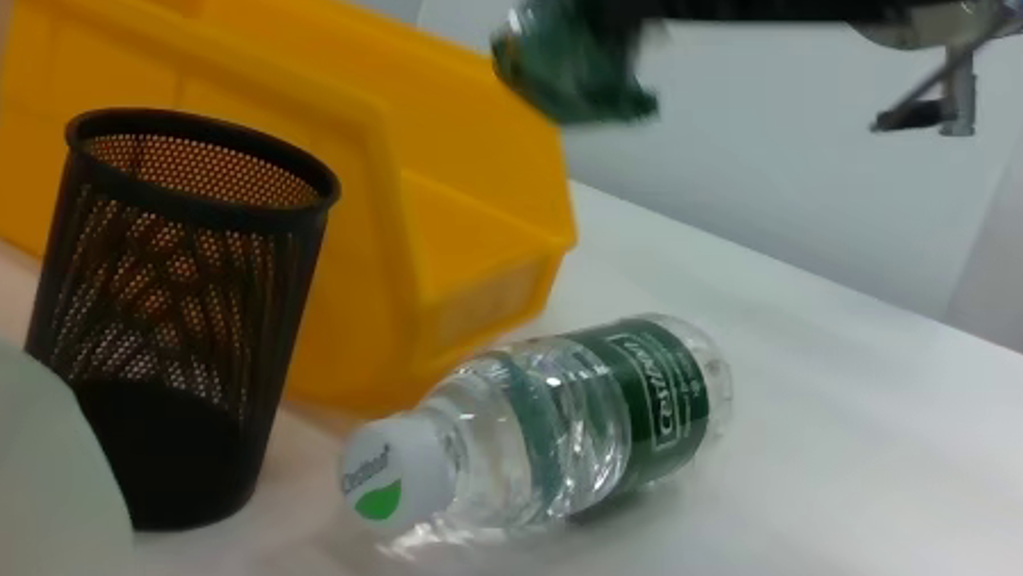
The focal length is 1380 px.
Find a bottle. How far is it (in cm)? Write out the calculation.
Location: (547, 426)
Edge pixels: (515, 346), (557, 516)
Size in the image = sqrt((557 - 515)^2 + (516 - 346)^2) = 175 px
Real size: about 5.7 cm
Distance from the camera = focal length * real size / size in the image = 1380 * 5.7 / 175 = 44.9 cm
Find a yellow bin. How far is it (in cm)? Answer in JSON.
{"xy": [452, 233], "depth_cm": 60.2}
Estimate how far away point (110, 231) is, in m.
0.385
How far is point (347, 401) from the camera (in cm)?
51.1
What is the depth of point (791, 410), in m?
0.648
